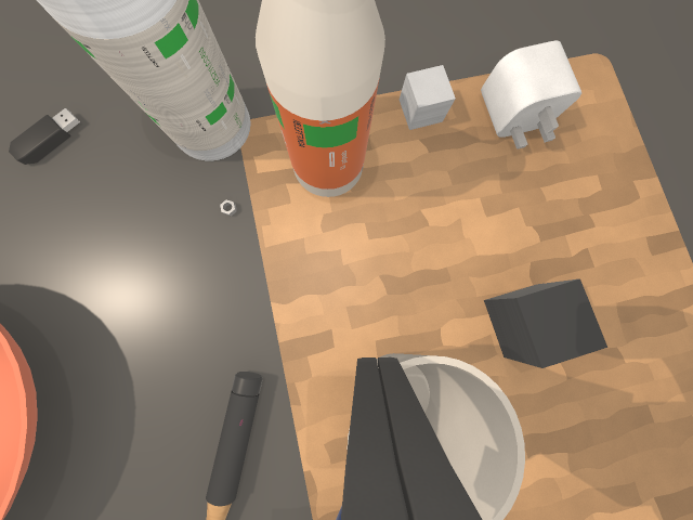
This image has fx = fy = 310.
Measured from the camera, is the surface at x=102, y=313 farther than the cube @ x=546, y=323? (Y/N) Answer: Y
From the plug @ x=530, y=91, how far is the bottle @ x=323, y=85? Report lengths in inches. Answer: 6.2
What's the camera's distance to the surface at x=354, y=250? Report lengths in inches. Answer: 8.8
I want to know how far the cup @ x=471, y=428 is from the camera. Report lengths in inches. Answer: 6.1
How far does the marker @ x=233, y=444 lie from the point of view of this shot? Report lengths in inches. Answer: 7.3
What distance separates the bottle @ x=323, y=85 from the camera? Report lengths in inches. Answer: 4.6
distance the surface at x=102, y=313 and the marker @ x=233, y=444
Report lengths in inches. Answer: 5.0
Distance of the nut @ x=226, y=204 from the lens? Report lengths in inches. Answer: 8.8
